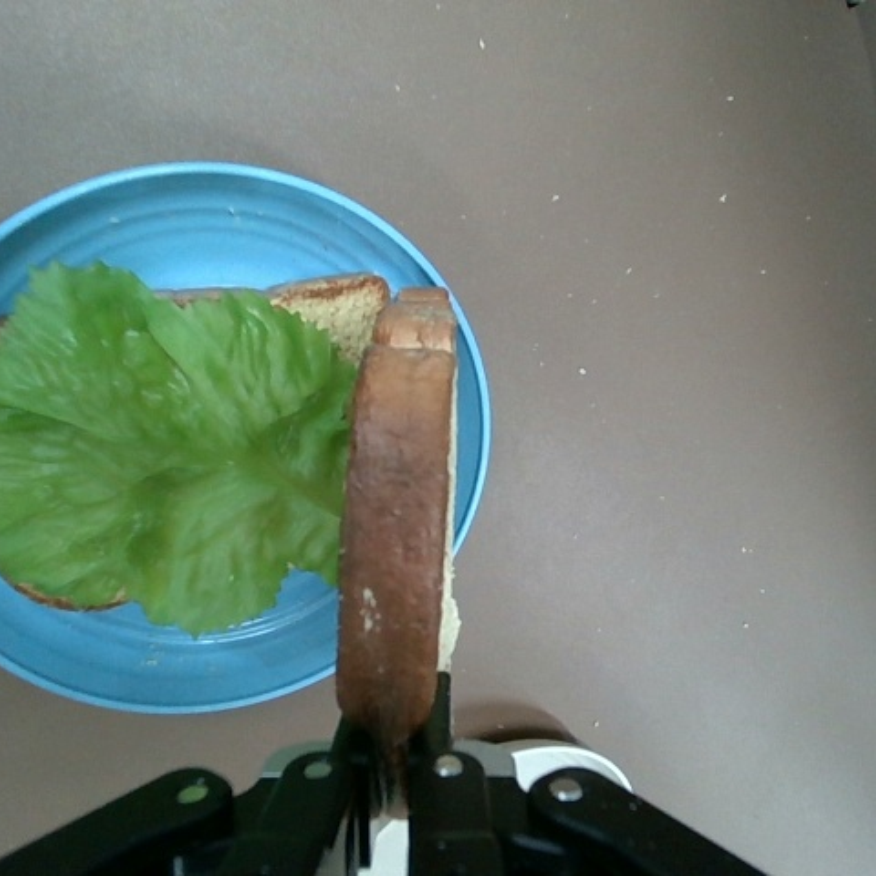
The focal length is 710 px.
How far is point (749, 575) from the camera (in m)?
0.430
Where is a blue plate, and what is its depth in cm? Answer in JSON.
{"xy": [203, 218], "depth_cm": 23.0}
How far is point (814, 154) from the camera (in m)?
0.344
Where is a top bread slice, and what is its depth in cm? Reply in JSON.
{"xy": [396, 530], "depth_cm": 11.5}
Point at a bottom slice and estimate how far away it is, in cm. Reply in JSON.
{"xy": [320, 303], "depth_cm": 24.3}
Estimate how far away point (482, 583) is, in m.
0.343
